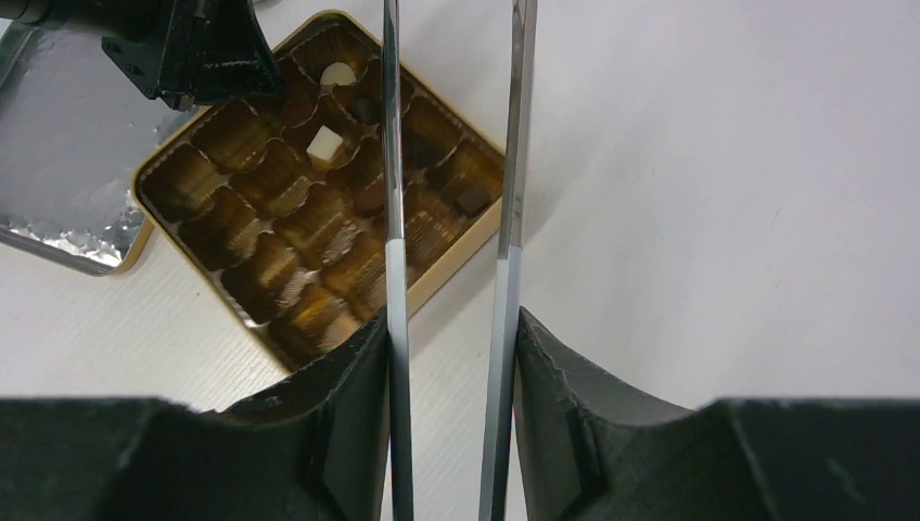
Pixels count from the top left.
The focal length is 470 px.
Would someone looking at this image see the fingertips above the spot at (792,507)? Yes.
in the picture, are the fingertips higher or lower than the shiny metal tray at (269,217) In the picture, the fingertips appear lower than the shiny metal tray at (269,217).
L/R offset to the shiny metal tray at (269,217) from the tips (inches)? My estimate is 4.8 inches to the left.
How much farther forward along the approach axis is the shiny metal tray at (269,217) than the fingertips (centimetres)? Around 13.5 centimetres forward.
